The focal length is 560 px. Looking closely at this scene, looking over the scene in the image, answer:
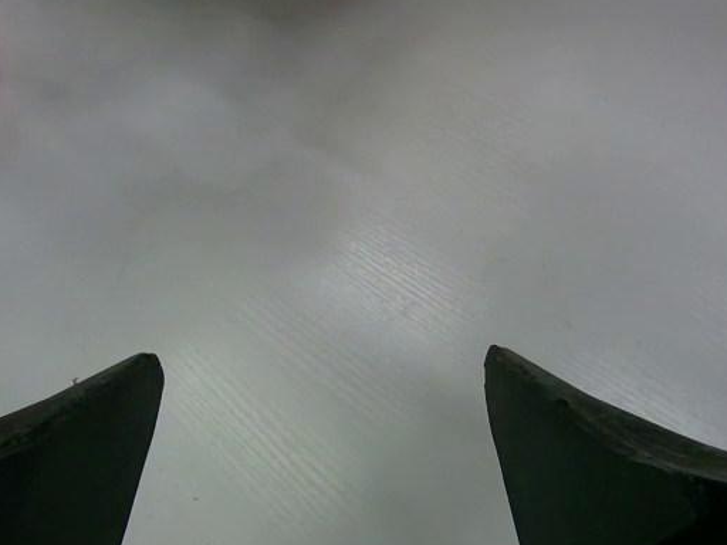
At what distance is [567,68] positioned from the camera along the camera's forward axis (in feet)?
1.061

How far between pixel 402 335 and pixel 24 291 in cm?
27.6

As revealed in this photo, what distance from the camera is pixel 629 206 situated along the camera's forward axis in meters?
0.295

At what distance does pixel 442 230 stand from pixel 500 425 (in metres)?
0.193

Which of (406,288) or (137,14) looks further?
(137,14)

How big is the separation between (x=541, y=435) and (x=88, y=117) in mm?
417

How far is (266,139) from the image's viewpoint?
1.200ft

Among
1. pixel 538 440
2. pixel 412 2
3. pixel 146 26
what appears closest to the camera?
pixel 538 440

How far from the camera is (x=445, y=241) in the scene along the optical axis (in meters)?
0.316

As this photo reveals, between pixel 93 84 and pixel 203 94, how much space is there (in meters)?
0.102

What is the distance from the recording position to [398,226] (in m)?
0.326

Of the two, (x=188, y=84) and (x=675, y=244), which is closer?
(x=675, y=244)

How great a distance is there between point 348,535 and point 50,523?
8.87 inches

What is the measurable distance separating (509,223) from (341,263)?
0.316 ft

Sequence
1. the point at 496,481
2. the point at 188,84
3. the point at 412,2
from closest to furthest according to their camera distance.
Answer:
1. the point at 496,481
2. the point at 412,2
3. the point at 188,84

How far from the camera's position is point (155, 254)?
36.6 centimetres

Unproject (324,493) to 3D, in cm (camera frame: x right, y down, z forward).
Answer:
(-2.1, 11.9, 29.7)

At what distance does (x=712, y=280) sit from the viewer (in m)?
0.275

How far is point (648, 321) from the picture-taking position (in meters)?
0.278

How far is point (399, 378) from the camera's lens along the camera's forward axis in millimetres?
303

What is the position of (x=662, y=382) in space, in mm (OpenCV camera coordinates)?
(142, 52, 269)

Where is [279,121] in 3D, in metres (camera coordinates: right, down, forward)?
(-0.055, -0.098, 0.367)

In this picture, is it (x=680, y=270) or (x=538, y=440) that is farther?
(x=680, y=270)
